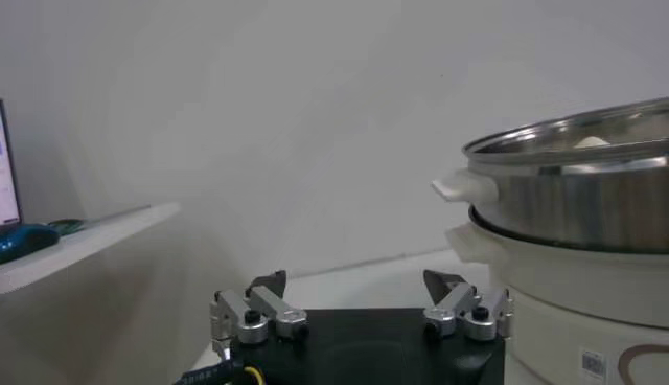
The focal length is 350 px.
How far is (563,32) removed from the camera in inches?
22.95

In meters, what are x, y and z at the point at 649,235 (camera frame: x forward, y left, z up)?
(0.208, -0.191, -0.023)

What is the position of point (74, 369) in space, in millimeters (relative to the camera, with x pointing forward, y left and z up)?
(789, 600, -395)

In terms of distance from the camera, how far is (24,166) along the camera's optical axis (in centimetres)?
70.0

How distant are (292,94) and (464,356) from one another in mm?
573

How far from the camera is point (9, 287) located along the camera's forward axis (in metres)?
0.309

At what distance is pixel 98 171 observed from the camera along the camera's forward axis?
2.271ft

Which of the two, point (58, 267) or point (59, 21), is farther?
point (59, 21)

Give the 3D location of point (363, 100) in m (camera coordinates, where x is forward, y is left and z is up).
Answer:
(0.629, -0.052, 0.177)

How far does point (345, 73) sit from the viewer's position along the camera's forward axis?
2.045 feet

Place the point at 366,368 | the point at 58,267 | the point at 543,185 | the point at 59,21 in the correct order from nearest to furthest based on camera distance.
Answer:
1. the point at 366,368
2. the point at 543,185
3. the point at 58,267
4. the point at 59,21

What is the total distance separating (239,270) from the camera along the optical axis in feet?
2.327

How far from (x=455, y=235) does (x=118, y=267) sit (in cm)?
70.3

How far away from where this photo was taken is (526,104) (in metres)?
0.607

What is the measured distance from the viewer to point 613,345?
24.0 cm

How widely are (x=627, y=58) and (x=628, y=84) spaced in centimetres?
4.3

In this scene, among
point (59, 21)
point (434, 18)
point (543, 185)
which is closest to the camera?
point (543, 185)

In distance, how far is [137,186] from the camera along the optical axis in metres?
0.692

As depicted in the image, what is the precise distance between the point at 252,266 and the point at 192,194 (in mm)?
187

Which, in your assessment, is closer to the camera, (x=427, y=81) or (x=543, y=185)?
(x=543, y=185)

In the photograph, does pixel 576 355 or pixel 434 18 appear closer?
pixel 576 355

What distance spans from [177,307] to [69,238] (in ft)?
1.109

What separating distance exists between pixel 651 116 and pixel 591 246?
273 mm
